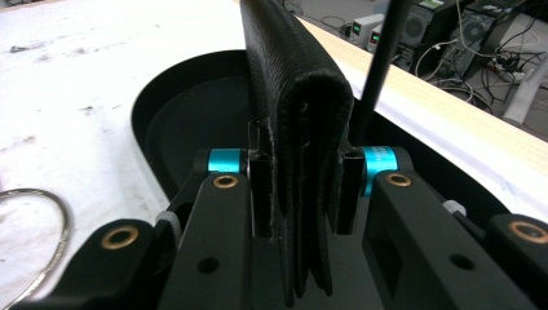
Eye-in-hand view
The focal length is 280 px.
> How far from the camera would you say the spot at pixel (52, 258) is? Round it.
~16 cm.
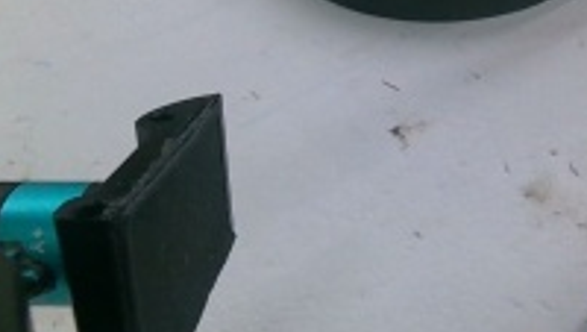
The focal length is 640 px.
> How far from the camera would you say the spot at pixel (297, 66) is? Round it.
~25 cm.
